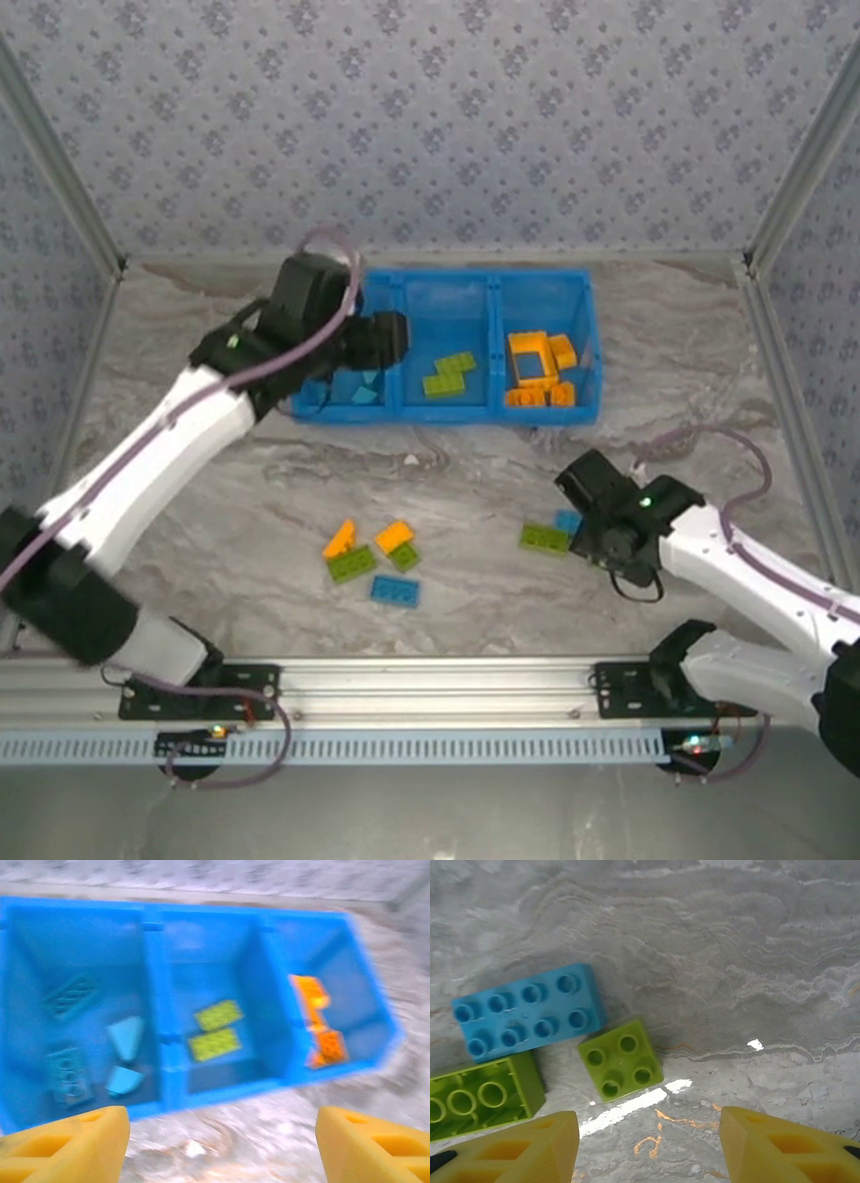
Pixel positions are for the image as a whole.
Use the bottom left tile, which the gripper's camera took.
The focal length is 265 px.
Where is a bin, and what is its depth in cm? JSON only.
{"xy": [154, 994], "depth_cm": 27.3}
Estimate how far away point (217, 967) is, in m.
0.434
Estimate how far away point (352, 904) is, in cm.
62.6
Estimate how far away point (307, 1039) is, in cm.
30.2
